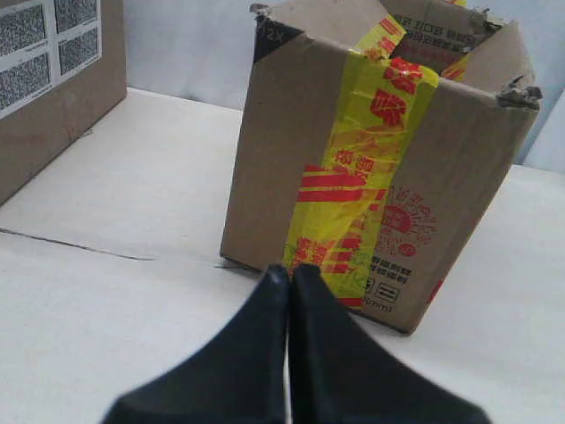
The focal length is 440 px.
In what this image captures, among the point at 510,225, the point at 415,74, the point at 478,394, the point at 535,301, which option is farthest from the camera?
the point at 510,225

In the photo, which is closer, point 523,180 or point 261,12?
point 261,12

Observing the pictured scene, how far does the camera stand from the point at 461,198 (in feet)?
0.93

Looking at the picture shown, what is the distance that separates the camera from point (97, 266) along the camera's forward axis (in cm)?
37.1

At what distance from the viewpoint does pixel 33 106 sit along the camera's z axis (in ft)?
1.39

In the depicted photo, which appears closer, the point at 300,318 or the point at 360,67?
the point at 300,318

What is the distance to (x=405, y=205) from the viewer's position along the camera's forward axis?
30.0 cm

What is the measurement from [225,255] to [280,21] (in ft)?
0.68

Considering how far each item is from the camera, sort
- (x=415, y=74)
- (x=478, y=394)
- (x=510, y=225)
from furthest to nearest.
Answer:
(x=510, y=225) → (x=478, y=394) → (x=415, y=74)

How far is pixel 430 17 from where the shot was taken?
0.51 meters

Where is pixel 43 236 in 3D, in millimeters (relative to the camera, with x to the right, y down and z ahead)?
(-210, 21, 390)

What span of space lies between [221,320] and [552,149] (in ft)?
1.91

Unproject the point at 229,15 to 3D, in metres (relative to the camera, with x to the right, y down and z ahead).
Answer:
(-0.074, -0.277, 0.612)

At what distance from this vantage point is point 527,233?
0.53 m

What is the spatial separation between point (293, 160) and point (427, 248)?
113mm

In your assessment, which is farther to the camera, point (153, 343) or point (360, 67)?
point (153, 343)

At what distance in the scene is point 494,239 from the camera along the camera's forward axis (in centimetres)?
50.3

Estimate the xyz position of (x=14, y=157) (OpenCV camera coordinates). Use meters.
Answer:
(-0.251, -0.051, 0.413)

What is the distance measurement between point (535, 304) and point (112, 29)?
570mm

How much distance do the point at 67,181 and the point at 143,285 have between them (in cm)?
17.3

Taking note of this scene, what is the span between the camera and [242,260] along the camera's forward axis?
0.39 metres

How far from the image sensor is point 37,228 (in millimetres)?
396

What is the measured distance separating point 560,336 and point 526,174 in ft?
1.08
